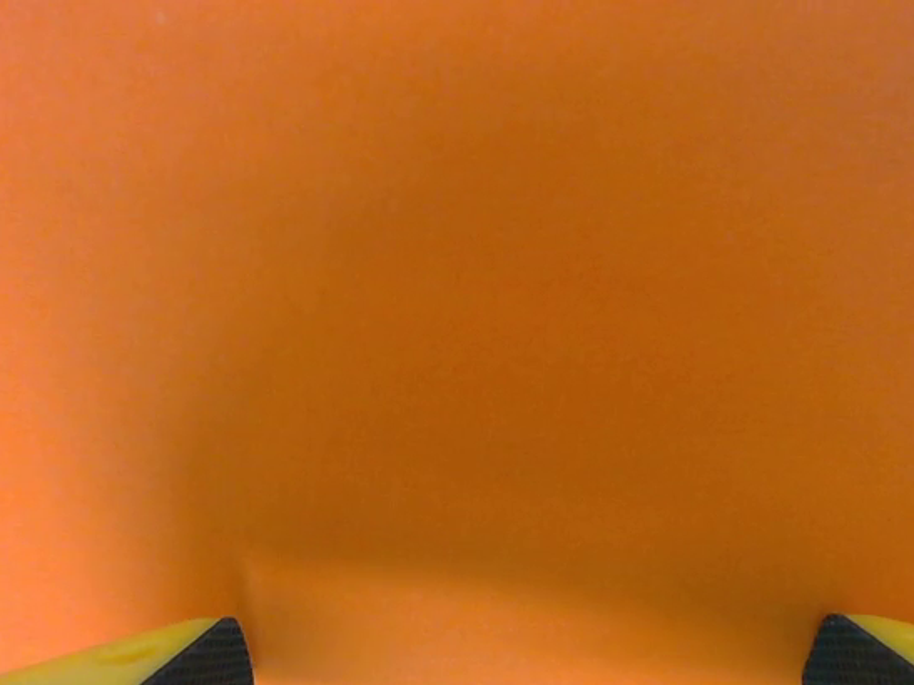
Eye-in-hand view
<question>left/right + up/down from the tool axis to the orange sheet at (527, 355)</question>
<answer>left: 0.1 centimetres, up: 4.2 centimetres</answer>
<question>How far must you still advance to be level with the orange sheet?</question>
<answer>roughly 0.9 centimetres</answer>
